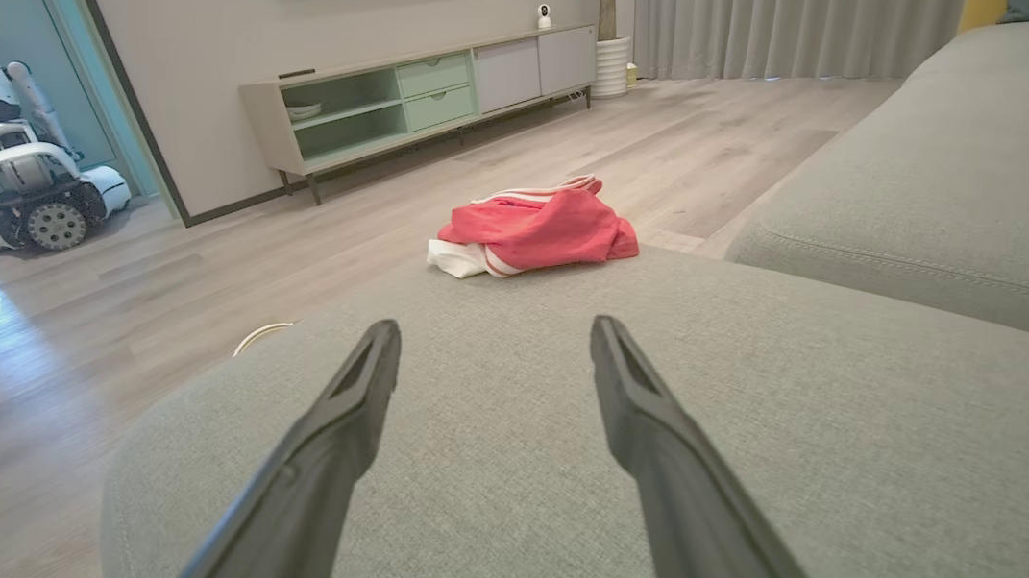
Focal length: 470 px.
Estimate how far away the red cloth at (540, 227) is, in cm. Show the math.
Actual span: about 16.0 cm
Edge pixels: (452, 242), (616, 215)
Span in pixels = sqrt((616 - 452)^2 + (242 - 215)^2) = 166 px
Depth = focal length * actual span / span in pixels = 470 * 16.0 / 166 = 45.3 cm
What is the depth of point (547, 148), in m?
2.31
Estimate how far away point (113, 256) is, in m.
1.86
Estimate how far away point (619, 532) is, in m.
0.21
